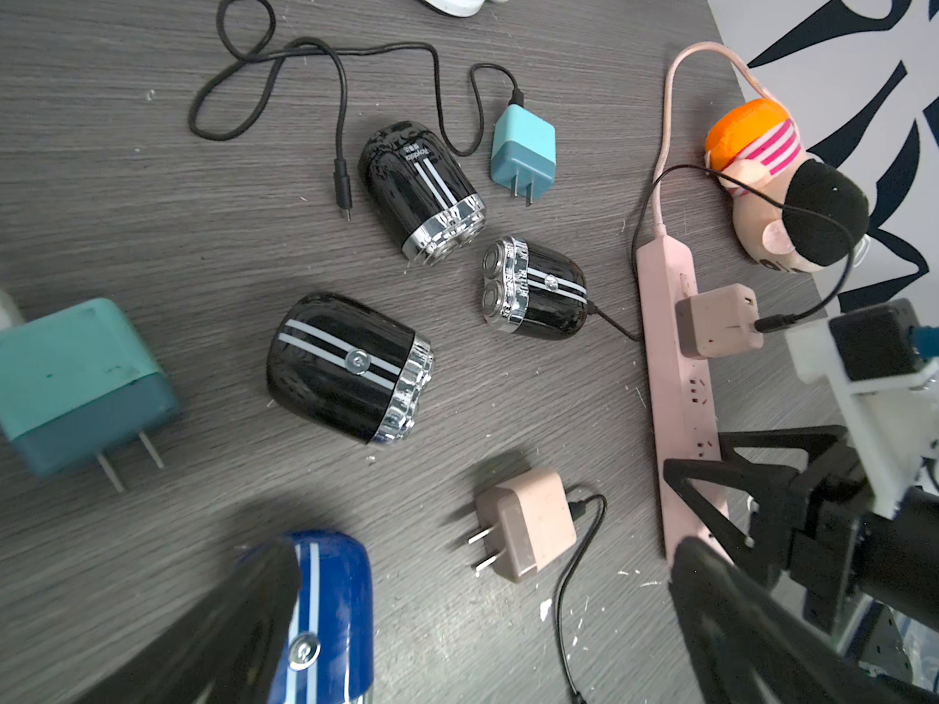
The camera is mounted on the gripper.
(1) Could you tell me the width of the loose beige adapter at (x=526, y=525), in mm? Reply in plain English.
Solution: For the loose beige adapter at (x=526, y=525), the width is 50 millimetres.
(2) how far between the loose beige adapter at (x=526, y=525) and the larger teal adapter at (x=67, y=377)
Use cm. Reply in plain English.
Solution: The Euclidean distance from the loose beige adapter at (x=526, y=525) to the larger teal adapter at (x=67, y=377) measures 19.1 centimetres.
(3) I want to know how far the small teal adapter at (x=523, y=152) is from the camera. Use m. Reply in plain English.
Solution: Measured from the camera, the small teal adapter at (x=523, y=152) is 0.260 metres away.
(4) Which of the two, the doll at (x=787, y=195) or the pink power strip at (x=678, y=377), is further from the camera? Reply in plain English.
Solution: Of the doll at (x=787, y=195) and the pink power strip at (x=678, y=377), the one sitting further away is the doll.
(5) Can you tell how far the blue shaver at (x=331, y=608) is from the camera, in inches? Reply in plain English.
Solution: From where the picture was taken, the blue shaver at (x=331, y=608) is about 5.7 inches away.
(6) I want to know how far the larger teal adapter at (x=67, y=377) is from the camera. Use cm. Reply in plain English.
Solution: The z-distance from the camera to the larger teal adapter at (x=67, y=377) is 13.0 centimetres.
